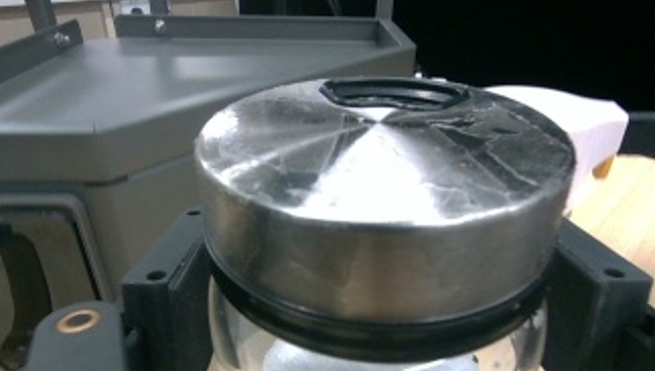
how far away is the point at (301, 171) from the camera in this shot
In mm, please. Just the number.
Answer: 64
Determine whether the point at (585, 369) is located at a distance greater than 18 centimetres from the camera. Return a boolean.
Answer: False
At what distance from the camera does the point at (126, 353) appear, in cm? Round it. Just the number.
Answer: 6
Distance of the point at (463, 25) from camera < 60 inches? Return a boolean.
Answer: True
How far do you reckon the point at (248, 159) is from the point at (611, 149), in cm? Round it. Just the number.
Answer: 23
